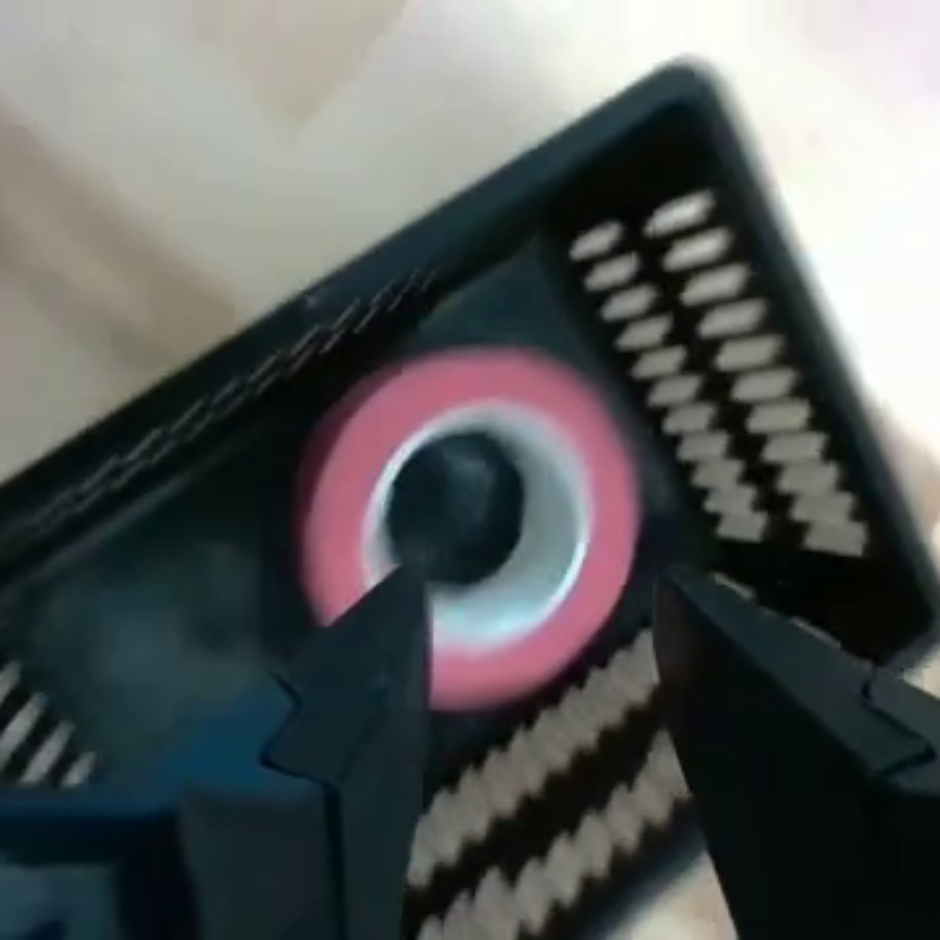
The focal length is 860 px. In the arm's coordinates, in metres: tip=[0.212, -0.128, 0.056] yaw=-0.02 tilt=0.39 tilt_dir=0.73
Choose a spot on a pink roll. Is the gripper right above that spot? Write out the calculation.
Pink roll: pixel (473, 523)
Where the gripper would land: (447, 533)
Gap right in the image ≈ 0.005 m
Gap up in the image ≈ 0.002 m
Image right, in the arm's axes = (cos(yaw), sin(yaw)) = (cos(-0.02), sin(-0.02)) = (1.000, -0.020)
Image up, in the arm's axes = (-sin(yaw), cos(yaw)) = (0.020, 1.000)
Move = gap right × image right + gap up × image up = 0.005 × (1.000, -0.020) + 0.002 × (0.020, 1.000) = (0.005, 0.002) m
Goal = tip + move = (0.212, -0.128) + (0.005, 0.002) = (0.217, -0.126) m
Length of the move = √(0.005² + 0.002²) = 0.005 m
Lined up (within 0.02 m)? 0.005 < 0.02, so yes
